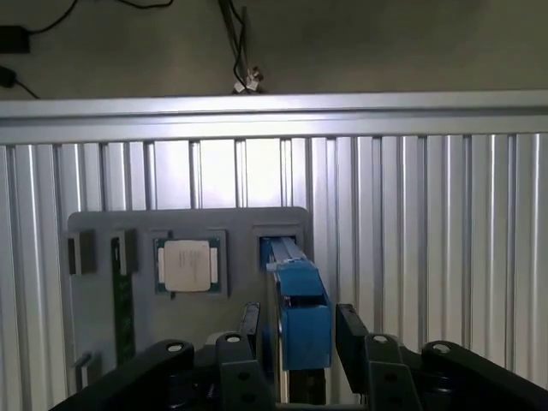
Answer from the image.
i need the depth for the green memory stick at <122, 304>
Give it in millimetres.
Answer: 273 mm
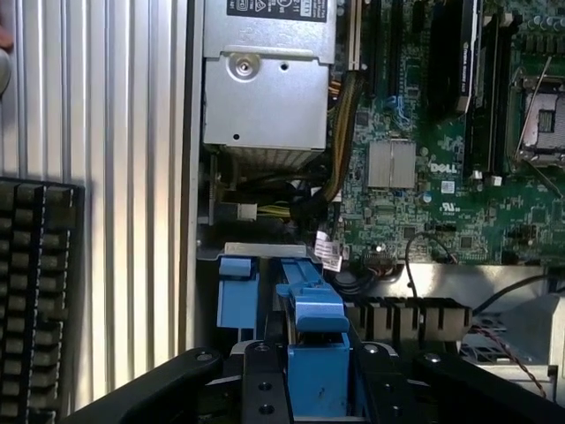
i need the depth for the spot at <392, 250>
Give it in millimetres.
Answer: 336 mm
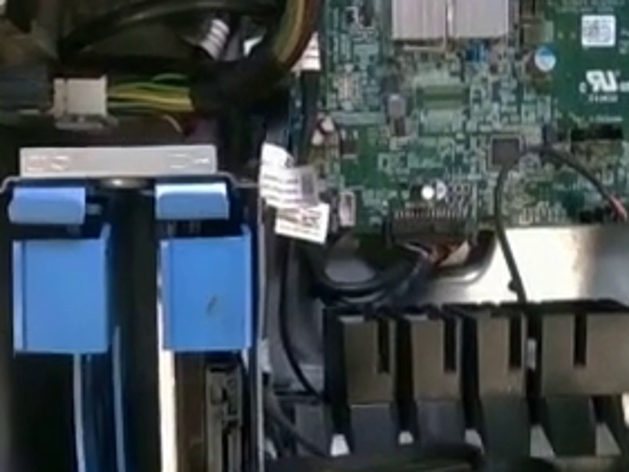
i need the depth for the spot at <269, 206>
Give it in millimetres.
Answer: 282 mm
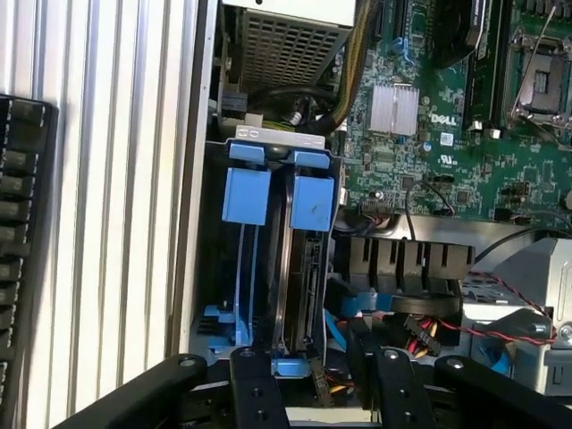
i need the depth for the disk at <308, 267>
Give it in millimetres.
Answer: 186 mm
